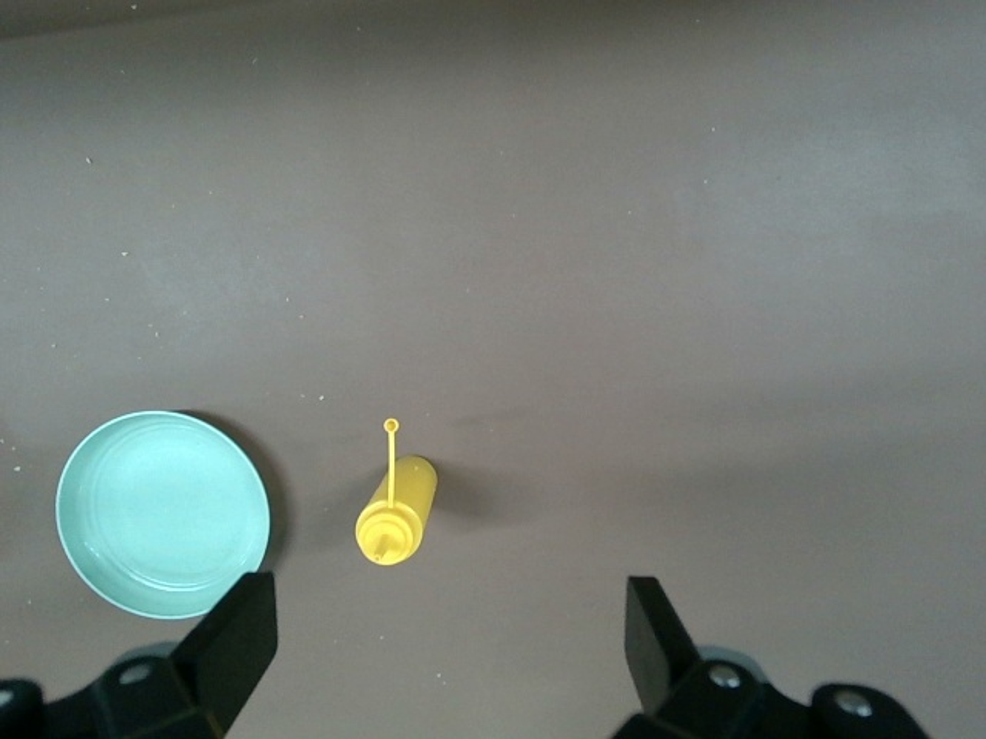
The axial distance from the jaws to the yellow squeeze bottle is 0.24 metres.
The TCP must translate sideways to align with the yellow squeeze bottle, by 0.06 metres left.
